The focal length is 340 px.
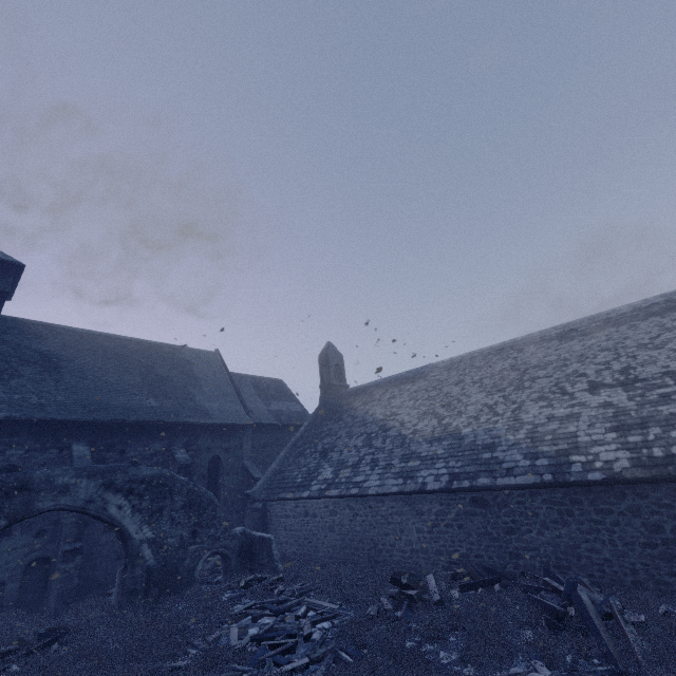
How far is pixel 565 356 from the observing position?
14109 millimetres

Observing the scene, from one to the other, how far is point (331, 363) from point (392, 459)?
11.3 meters

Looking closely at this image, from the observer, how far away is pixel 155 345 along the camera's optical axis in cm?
2291

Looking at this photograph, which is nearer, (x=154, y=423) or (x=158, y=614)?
(x=158, y=614)

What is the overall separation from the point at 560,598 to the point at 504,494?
9.03ft

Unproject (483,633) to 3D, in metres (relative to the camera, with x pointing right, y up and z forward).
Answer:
(3.03, -6.16, 7.05)

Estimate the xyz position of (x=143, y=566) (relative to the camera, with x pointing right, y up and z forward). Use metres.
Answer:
(-6.75, -7.92, 11.71)

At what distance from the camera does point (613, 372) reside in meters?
11.9

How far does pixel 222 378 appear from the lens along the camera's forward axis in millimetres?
23953

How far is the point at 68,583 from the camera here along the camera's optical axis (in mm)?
12375

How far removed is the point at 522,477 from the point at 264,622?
856 centimetres

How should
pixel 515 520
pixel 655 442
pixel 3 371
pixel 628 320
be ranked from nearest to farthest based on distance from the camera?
pixel 655 442 < pixel 515 520 < pixel 628 320 < pixel 3 371

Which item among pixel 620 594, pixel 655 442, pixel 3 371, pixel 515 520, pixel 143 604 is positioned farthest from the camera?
pixel 3 371

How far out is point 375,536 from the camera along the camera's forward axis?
13.2 m

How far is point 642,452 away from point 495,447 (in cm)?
396

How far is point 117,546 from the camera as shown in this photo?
1491cm

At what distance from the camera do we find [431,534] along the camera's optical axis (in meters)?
11.8

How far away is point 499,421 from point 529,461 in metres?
2.30

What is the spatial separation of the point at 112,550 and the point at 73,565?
2.25 m

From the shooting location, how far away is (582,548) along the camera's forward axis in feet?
29.6

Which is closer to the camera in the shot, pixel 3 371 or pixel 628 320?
pixel 628 320

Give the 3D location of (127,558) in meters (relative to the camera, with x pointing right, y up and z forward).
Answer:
(-7.19, -7.52, 11.54)
